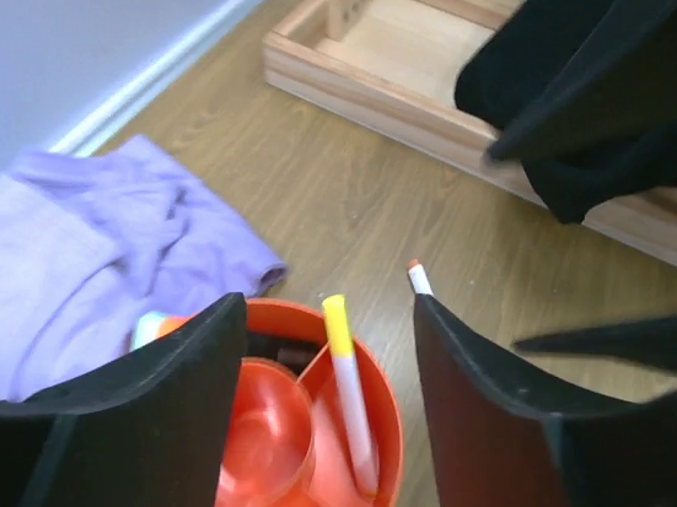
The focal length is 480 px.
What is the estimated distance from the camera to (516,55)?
1.321 ft

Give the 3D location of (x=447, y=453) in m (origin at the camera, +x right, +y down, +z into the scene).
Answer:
(0.024, 0.044, 0.104)

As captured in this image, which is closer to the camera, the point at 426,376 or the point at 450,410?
the point at 450,410

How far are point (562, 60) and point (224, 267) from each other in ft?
1.015

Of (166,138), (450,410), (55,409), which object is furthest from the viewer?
(166,138)

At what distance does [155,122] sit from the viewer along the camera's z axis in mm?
464

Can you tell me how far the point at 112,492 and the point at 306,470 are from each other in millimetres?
170

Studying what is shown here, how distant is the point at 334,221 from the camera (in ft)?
1.363

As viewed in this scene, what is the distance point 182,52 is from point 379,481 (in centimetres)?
47.4

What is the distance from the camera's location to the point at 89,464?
6.3 centimetres

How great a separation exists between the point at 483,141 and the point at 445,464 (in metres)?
0.355

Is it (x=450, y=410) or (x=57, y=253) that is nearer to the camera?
(x=450, y=410)

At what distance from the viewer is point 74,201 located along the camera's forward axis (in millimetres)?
383

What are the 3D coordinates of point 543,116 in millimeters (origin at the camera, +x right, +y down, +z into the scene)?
(65, -44, 150)

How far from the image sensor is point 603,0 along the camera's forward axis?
36.4 centimetres

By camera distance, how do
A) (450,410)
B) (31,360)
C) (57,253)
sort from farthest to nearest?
1. (57,253)
2. (31,360)
3. (450,410)

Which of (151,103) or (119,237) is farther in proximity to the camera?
(151,103)

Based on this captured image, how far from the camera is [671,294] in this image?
1.300ft

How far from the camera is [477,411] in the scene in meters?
0.079

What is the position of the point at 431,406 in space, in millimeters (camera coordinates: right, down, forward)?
(24, 39, 123)

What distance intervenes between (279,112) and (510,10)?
11.63 inches

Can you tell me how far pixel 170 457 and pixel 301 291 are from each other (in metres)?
0.290

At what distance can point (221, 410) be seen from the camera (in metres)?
0.125
